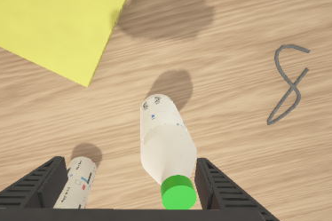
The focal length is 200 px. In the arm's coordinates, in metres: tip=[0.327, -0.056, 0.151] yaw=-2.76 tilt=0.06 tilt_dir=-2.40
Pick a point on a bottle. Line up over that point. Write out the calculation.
Bottle: at (168, 151)
Going straight down, the gripper lands at: (136, 79)
Gap right in the picture ~ 0.033 m
Gap up in the picture ~ -0.036 m
Picture right, in the arm's axes = (cos(yaw), sin(yaw)) = (cos(-2.76), sin(-2.76)) = (-0.928, -0.372)
Picture up, in the arm's axes = (-sin(yaw), cos(yaw)) = (0.372, -0.928)
Move = gap right * picture right + gap up * picture up = 0.033 * (-0.928, -0.372) + (-0.036) * (0.372, -0.928) = (-0.044, 0.021) m
Goal = tip + move = (0.327, -0.056) + (-0.044, 0.021) = (0.283, -0.035) m
Length of the move = sqrt((-0.044)**2 + 0.021**2) = 0.049 m
Already lined up (within 0.02 m)? 0.049 >= 0.02, so no
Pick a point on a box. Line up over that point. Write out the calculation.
Box: at (54, 3)
Going straight down, the gripper lands at: (136, 79)
Gap right in the picture ~ -0.107 m
Gap up in the picture ~ 0.109 m
Picture right, in the arm's axes = (cos(yaw), sin(yaw)) = (cos(-2.76), sin(-2.76)) = (-0.928, -0.372)
Picture up, in the arm's axes = (-sin(yaw), cos(yaw)) = (0.372, -0.928)
Move = gap right * picture right + gap up * picture up = -0.107 * (-0.928, -0.372) + 0.109 * (0.372, -0.928) = (0.140, -0.061) m
Goal = tip + move = (0.327, -0.056) + (0.140, -0.061) = (0.467, -0.117) m
Length of the move = sqrt(0.140**2 + (-0.061)**2) = 0.153 m
Already lined up (within 0.02 m)? 0.153 >= 0.02, so no
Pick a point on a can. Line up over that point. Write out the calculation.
Can: at (77, 184)
Going straight down, the gripper lands at: (136, 79)
Gap right in the picture ~ -0.094 m
Gap up in the picture ~ -0.150 m
Picture right, in the arm's axes = (cos(yaw), sin(yaw)) = (cos(-2.76), sin(-2.76)) = (-0.928, -0.372)
Picture up, in the arm's axes = (-sin(yaw), cos(yaw)) = (0.372, -0.928)
Move = gap right * picture right + gap up * picture up = -0.094 * (-0.928, -0.372) + (-0.150) * (0.372, -0.928) = (0.031, 0.174) m
Goal = tip + move = (0.327, -0.056) + (0.031, 0.174) = (0.358, 0.118) m
Length of the move = sqrt(0.031**2 + 0.174**2) = 0.177 m
Already lined up (within 0.02 m)? 0.177 >= 0.02, so no
